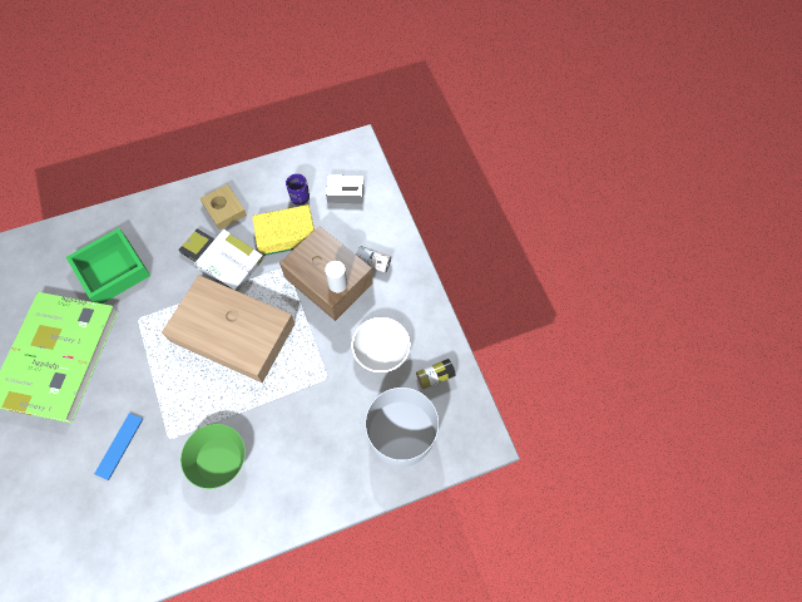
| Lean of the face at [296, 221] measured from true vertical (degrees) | 90 deg |
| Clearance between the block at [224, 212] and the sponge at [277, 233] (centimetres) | 3.0 cm |
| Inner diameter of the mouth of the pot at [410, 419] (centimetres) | 11.2 cm |
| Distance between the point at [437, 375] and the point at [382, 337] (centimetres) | 12.6 cm |
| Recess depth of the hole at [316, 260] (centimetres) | 0.4 cm |
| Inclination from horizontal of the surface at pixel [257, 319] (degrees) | 0 deg |
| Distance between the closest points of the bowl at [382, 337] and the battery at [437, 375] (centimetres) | 2.7 cm |
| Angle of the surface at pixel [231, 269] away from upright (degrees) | 77 deg |
